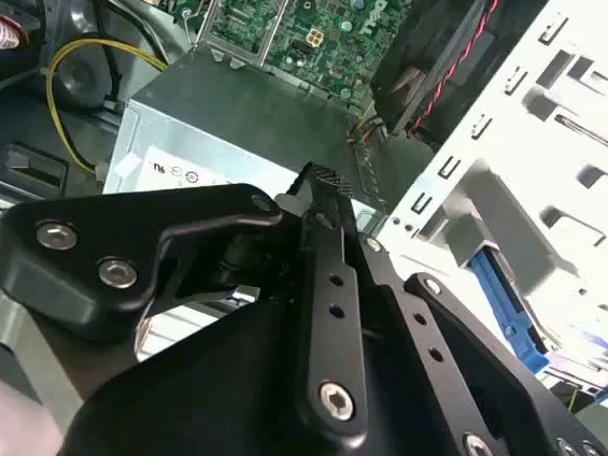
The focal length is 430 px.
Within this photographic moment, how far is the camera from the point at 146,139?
0.680 ft

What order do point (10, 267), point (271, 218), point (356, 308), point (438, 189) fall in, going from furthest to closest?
point (438, 189) > point (271, 218) > point (356, 308) > point (10, 267)

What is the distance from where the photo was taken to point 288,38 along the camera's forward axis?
1.014ft

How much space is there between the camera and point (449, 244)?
416 millimetres

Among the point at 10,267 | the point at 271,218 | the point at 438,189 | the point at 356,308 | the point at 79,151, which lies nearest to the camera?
the point at 10,267

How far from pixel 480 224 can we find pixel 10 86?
1.329 feet

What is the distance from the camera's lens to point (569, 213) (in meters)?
0.40

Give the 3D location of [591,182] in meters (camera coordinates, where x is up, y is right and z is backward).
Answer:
(0.040, 0.249, -0.373)

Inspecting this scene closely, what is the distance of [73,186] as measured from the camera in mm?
259

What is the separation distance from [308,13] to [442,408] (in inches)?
11.54

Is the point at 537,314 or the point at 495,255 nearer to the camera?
the point at 537,314

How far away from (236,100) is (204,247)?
176mm

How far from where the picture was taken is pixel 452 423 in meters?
0.07

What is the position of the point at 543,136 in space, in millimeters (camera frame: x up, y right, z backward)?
(77, 202, -359)

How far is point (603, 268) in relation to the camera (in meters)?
0.45

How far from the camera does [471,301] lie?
0.48 m

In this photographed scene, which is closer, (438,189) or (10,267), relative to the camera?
(10,267)

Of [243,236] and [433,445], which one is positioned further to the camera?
[243,236]

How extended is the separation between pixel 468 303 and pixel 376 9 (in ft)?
1.08

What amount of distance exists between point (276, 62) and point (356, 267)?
0.25 metres

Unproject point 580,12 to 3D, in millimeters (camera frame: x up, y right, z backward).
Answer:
(81, 104, -159)

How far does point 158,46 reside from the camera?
12.06 inches

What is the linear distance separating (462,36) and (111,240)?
16.2cm
